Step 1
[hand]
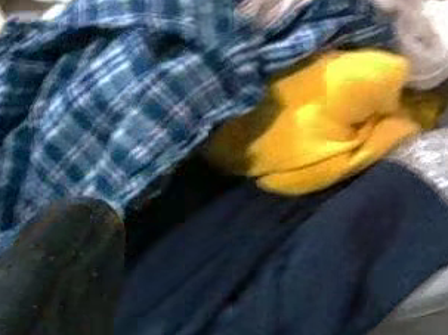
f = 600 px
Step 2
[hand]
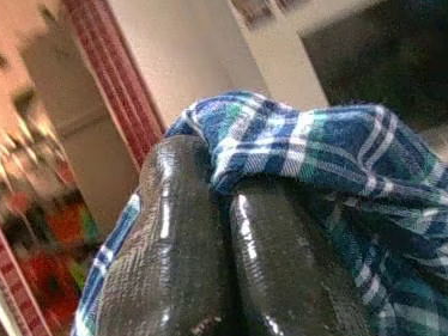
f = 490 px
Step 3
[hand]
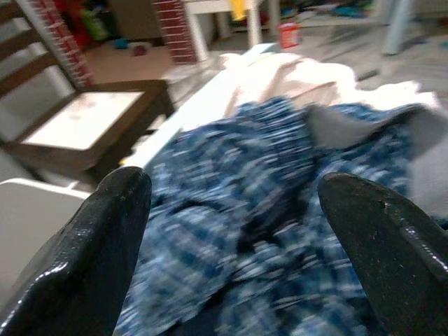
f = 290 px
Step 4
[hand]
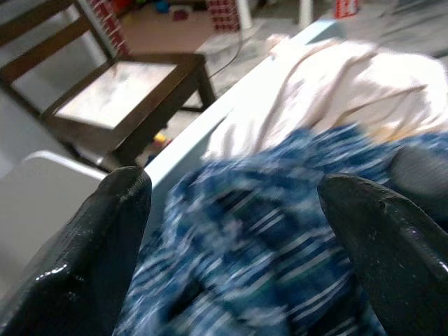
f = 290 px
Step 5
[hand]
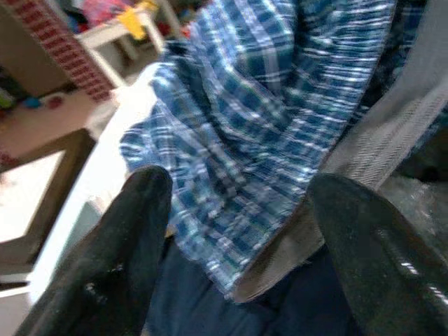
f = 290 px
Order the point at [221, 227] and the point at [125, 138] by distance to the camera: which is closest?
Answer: the point at [221, 227]
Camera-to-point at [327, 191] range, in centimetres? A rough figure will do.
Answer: 9 centimeters
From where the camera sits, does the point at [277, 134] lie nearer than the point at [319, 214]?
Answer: no
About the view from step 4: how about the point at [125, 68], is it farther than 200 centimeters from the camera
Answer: no
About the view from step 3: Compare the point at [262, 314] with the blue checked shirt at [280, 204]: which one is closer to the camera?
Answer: the point at [262, 314]
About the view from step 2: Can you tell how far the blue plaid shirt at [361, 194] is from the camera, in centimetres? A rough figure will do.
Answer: 9 centimeters
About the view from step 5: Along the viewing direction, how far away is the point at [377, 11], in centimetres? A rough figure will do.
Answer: 14 centimeters
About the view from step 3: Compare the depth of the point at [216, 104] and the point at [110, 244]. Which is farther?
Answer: the point at [216, 104]
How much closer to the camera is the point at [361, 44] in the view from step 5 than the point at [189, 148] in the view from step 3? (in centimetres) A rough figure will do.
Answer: 8 centimeters
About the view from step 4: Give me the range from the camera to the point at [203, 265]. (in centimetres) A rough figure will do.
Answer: 15 centimeters
